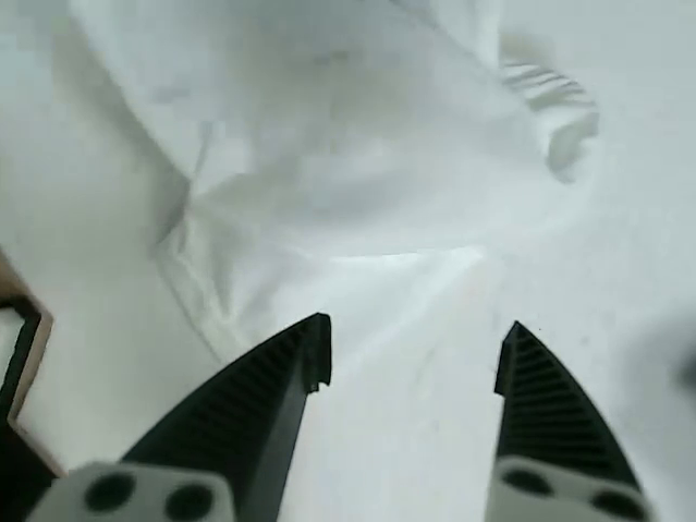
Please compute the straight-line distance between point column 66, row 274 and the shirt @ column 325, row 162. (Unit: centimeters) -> About 14.0 centimeters
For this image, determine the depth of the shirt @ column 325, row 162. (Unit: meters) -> About 0.249 meters
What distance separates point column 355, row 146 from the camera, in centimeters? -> About 24.9 centimeters
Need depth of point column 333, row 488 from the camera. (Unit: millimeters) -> About 269 millimeters
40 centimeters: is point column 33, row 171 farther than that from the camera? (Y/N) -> N
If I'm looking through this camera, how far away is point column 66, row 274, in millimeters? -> About 250 millimeters
